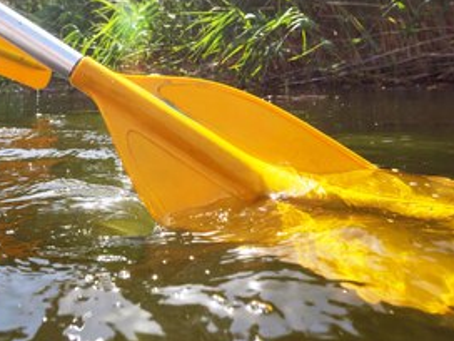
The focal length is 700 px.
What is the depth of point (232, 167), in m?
0.599
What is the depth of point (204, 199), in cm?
59.8
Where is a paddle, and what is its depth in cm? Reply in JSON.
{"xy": [134, 111], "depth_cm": 63.4}
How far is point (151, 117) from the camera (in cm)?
62.8
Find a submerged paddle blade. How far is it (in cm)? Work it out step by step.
Position in the image: (179, 149)
Edges: (70, 82), (302, 194)
Span in pixels = √((302 - 70)² + (194 - 82)²) = 258 px
Real span ≈ 22.5 cm
Distance from the camera = focal length · real span / span in pixels = 700 · 22.5 / 258 = 61.0 cm
